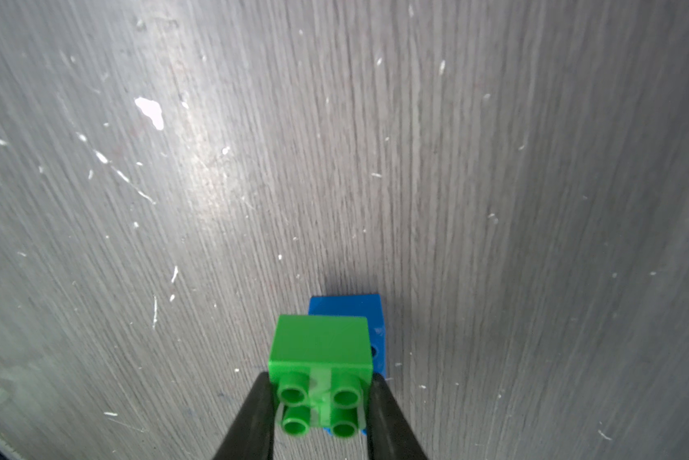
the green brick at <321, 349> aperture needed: 3.2 centimetres.
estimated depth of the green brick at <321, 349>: 8.6 centimetres.
